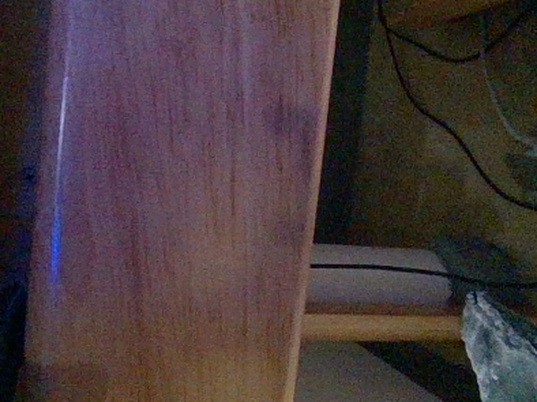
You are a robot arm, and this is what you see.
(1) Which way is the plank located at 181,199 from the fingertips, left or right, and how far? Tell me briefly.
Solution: Something like 11 millimetres to the left.
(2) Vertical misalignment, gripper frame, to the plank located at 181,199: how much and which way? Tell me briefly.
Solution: 28 millimetres up in the tool frame.
